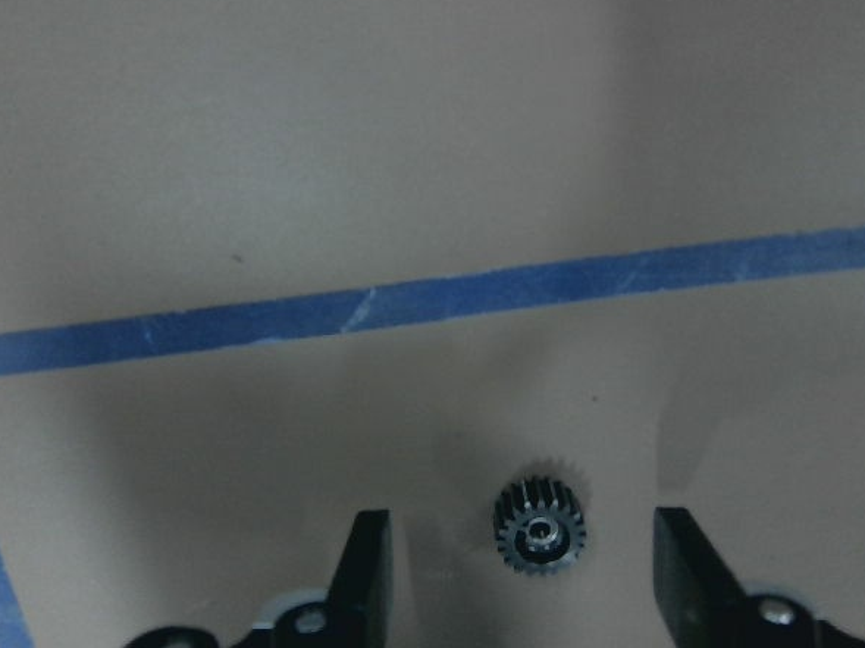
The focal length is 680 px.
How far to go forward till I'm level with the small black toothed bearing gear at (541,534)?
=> 0.6 centimeters.
